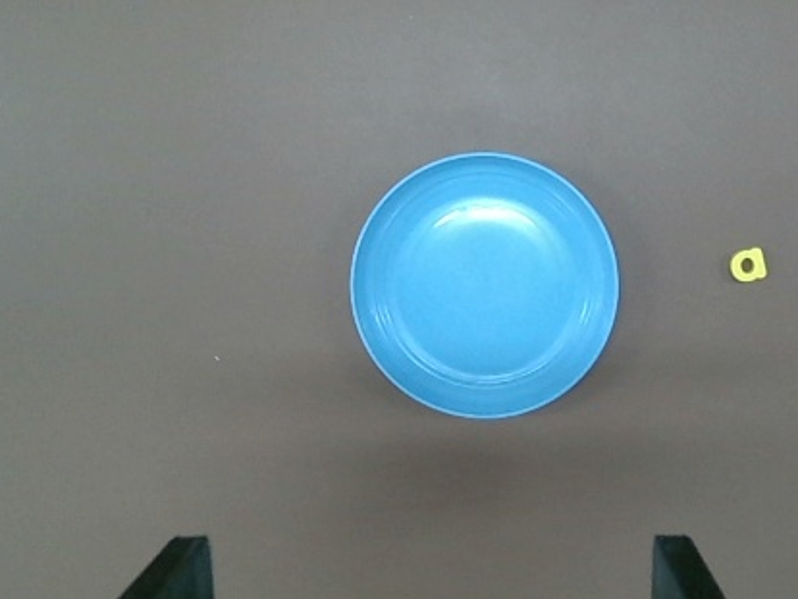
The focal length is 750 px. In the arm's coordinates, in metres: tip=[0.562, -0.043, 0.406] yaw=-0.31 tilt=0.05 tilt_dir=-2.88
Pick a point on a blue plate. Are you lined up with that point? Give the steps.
Blue plate: at (482, 262)
Where the gripper would land: (492, 289)
Gap right in the image ≈ -0.007 m
Gap up in the image ≈ 0.020 m
Image right, in the arm's axes = (cos(yaw), sin(yaw)) = (cos(-0.31), sin(-0.31)) = (0.952, -0.305)
Image up, in the arm's axes = (-sin(yaw), cos(yaw)) = (0.305, 0.952)
Move = gap right × image right + gap up × image up = -0.007 × (0.952, -0.305) + 0.020 × (0.305, 0.952) = (-0.001, 0.021) m
New position = tip + move = (0.562, -0.043) + (-0.001, 0.021) = (0.561, -0.022) m
Distance to move = √((-0.001)² + 0.021²) = 0.021 m
Lined up (within 0.02 m)? 0.021 ≥ 0.02, so no
